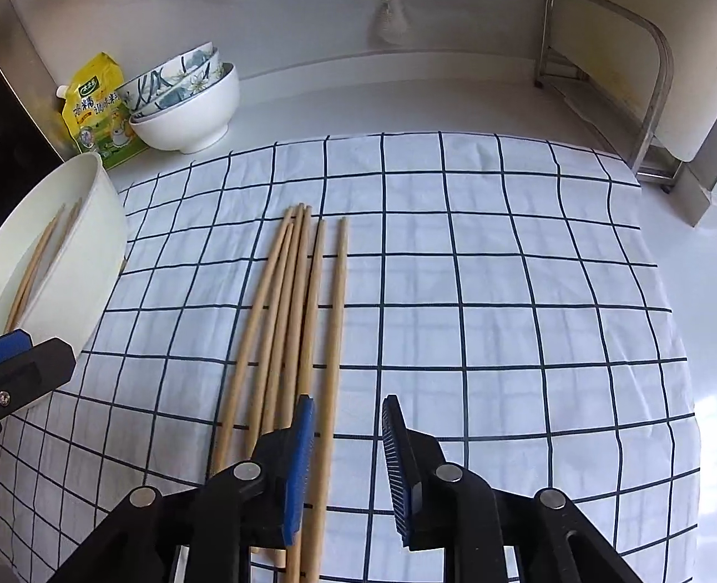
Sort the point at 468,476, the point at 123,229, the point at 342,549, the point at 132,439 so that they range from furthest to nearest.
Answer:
the point at 123,229 → the point at 132,439 → the point at 342,549 → the point at 468,476

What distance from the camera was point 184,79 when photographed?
0.256m

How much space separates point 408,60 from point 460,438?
1.381ft

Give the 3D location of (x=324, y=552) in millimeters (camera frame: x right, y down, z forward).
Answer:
(-16, 130, 134)

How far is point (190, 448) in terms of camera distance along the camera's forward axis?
0.169 meters

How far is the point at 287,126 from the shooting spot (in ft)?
1.136

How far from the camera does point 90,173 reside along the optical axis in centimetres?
27.9

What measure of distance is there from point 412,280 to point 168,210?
239mm

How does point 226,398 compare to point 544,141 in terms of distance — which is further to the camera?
point 544,141

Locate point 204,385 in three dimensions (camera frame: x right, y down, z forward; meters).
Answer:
(-0.095, 0.057, 0.190)

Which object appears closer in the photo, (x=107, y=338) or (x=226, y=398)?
(x=226, y=398)

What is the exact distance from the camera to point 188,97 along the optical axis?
0.898 ft

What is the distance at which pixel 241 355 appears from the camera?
0.195m

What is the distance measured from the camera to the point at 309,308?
0.207 metres

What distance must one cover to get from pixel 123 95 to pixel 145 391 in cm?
29.3

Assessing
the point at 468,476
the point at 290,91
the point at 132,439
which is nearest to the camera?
the point at 468,476

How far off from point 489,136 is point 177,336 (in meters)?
0.282

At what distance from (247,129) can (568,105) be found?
37.4 cm

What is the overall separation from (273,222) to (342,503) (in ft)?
0.661

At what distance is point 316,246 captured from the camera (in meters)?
0.235

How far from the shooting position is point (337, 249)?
0.233 metres

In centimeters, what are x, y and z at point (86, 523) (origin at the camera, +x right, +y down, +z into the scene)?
(-19.5, 15.8, 14.0)

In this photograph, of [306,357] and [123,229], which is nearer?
[306,357]
